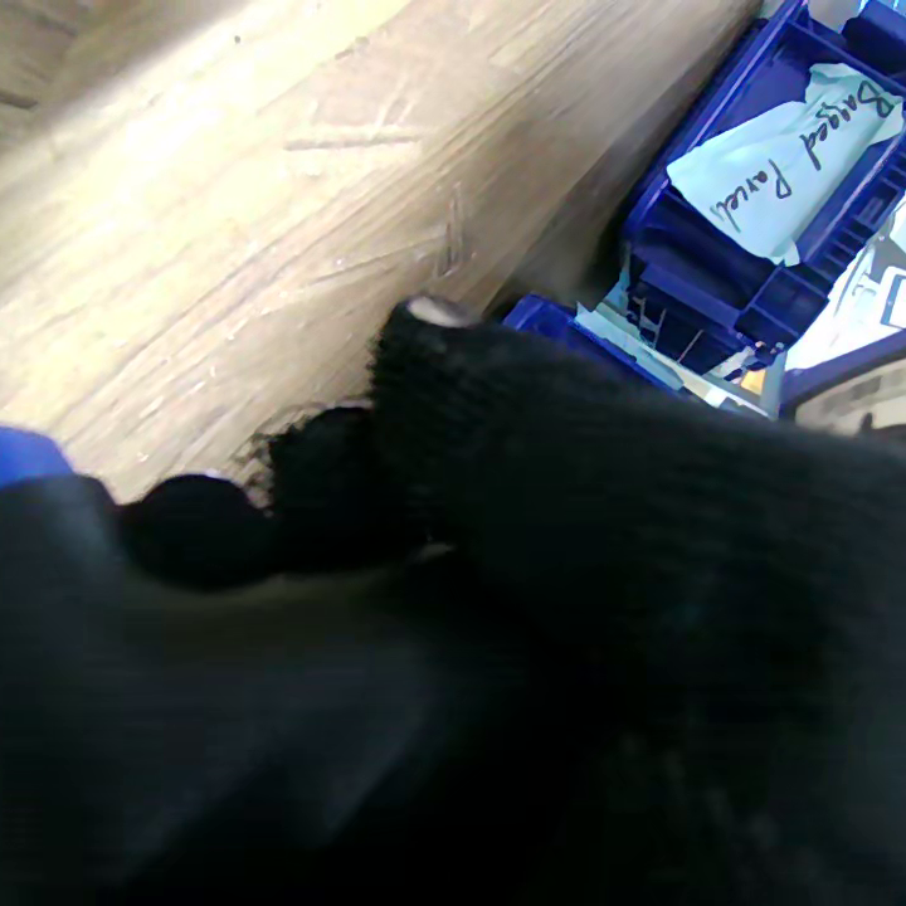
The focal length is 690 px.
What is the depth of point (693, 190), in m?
0.43
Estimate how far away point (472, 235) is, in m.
0.27
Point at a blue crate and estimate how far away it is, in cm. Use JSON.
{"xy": [692, 300], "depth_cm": 43.2}
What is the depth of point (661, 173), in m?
0.43
